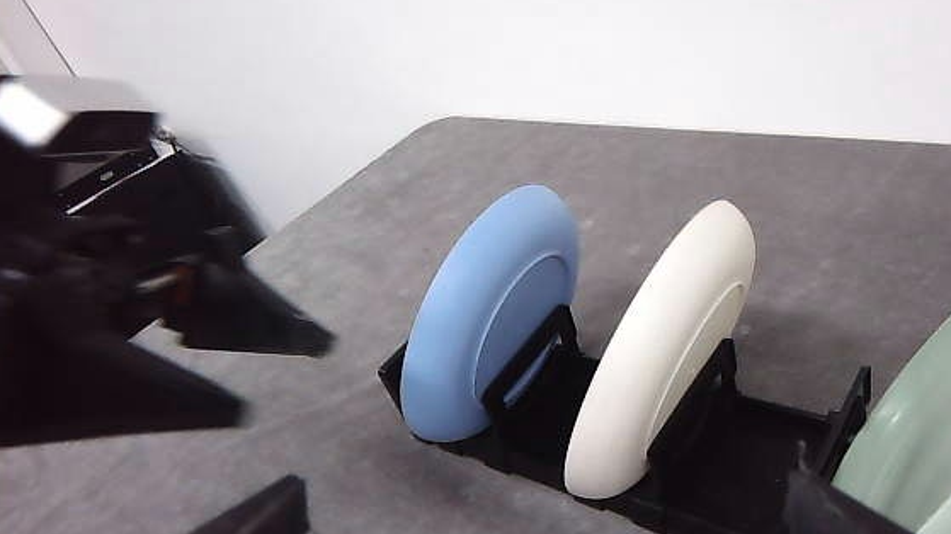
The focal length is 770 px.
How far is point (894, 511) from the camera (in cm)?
42.5
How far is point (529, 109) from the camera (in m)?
1.03
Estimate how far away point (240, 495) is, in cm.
63.9
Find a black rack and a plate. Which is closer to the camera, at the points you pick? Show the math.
Black rack: at (725, 451), depth ≈ 52.1 cm
Plate: at (688, 306), depth ≈ 39.0 cm
Depths: 39.0 < 52.1
Closer to the camera: plate
